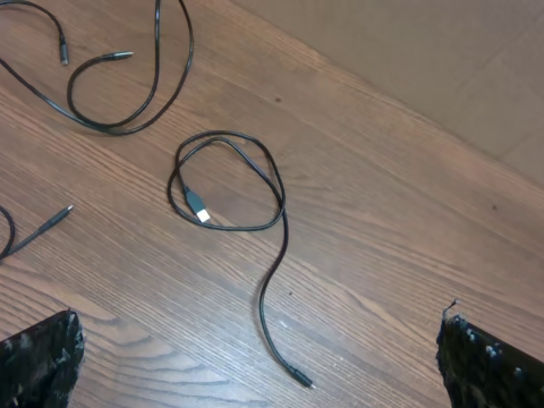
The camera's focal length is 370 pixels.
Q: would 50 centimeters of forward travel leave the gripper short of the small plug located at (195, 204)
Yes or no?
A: no
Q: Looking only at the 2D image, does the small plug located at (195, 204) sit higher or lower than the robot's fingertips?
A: higher
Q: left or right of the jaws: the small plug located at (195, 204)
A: left
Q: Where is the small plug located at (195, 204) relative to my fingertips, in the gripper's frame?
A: left by 8.7 centimeters, down by 12.8 centimeters, forward by 33.7 centimeters
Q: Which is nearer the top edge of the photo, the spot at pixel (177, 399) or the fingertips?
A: the fingertips
